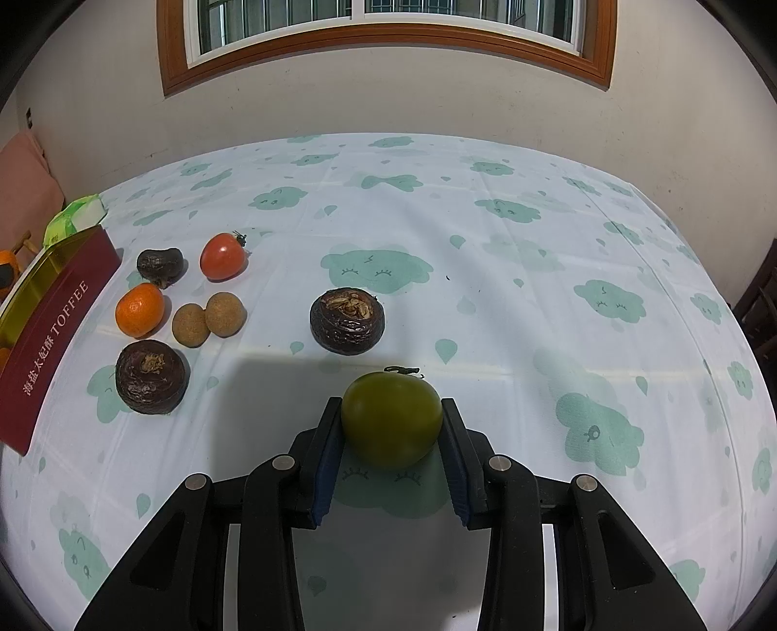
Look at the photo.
Determine the physical width of the green tomato @ [391, 419].
Answer:
~3.6 cm
How far off is the red tomato @ [222, 256] from whoever took this picture?
Answer:
~17.3 cm
Which is further into the scene, the mandarin or the green tomato @ [391, 419]?
Answer:
the mandarin
